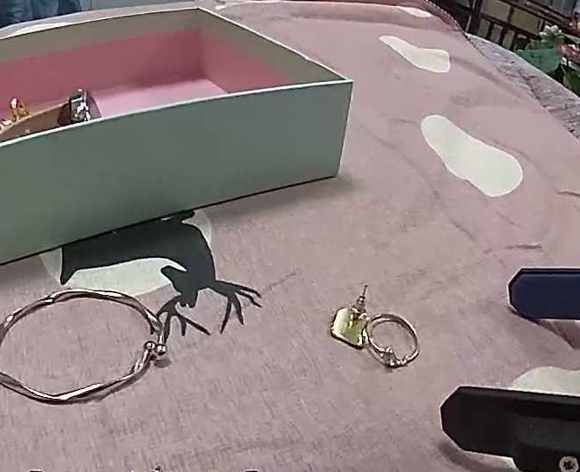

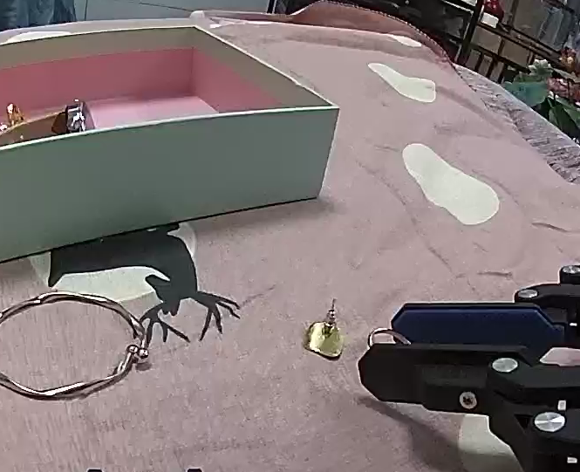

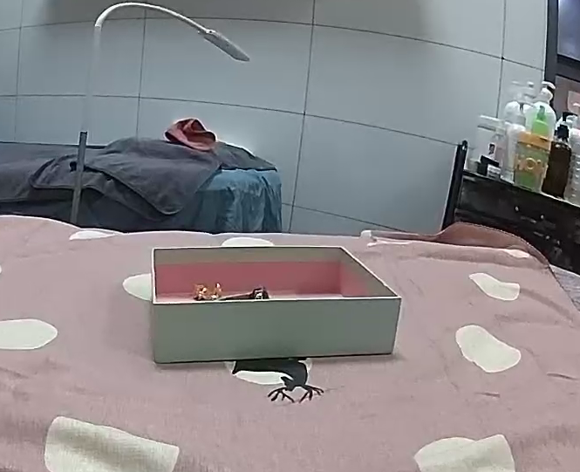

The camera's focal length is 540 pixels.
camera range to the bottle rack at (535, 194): 108.8 centimetres.
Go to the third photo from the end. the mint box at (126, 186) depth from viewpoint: 19.6 centimetres.
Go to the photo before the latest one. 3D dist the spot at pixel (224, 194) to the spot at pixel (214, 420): 11.4 centimetres.
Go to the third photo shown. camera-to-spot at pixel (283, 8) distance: 165.7 centimetres.
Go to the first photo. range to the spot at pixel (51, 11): 93.9 centimetres.
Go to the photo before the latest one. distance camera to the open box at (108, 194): 20.0 centimetres.
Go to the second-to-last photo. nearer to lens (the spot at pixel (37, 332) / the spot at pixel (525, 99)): The spot at pixel (37, 332).
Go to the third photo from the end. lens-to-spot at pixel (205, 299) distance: 17.7 centimetres.
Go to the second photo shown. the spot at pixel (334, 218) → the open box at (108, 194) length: 10.7 centimetres.
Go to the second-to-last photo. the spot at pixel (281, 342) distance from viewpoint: 17.9 centimetres.
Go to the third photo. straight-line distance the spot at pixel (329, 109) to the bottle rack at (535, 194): 77.4 centimetres.
